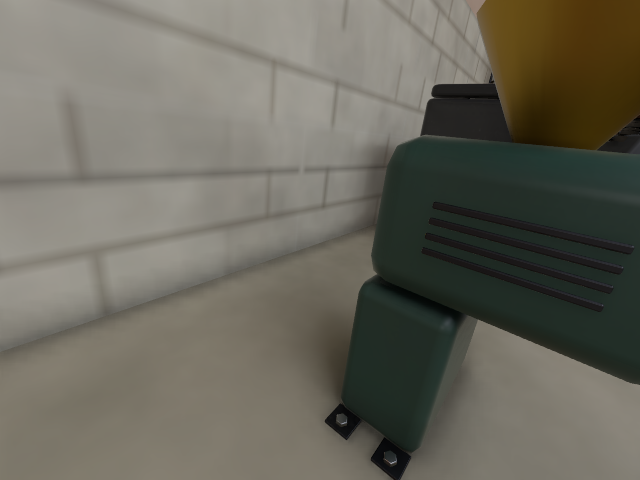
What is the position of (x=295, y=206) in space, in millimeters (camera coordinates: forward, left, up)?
(513, 43, 59)

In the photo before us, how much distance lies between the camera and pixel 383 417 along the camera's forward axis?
21.4 centimetres

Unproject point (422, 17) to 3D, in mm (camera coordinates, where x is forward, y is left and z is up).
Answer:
(656, -231, 502)

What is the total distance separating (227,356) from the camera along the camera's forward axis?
28.5 cm

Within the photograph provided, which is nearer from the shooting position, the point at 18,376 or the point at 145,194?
the point at 18,376

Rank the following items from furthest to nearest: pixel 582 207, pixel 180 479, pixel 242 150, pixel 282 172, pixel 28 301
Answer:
pixel 282 172, pixel 242 150, pixel 28 301, pixel 180 479, pixel 582 207

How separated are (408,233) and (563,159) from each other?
0.077 metres

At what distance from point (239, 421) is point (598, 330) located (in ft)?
0.758

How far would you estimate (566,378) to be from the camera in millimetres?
306

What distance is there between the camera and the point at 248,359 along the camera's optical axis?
0.284 m

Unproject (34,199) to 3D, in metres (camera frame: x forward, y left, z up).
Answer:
(0.250, 0.245, 0.035)

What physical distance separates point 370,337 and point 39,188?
11.92 inches

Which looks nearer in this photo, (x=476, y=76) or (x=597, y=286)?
(x=597, y=286)

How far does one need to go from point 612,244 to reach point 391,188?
0.331ft

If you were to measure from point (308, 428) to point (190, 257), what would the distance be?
0.842ft

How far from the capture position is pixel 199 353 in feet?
0.935

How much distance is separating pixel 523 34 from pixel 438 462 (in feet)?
0.893

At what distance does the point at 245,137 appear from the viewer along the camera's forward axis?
39.3 cm

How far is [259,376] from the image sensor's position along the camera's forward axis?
26.7 cm

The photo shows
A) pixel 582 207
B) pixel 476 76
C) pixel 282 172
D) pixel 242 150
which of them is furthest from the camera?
pixel 476 76

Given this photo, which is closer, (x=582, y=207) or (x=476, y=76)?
(x=582, y=207)

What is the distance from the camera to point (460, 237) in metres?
0.155

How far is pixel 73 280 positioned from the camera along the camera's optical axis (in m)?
0.289
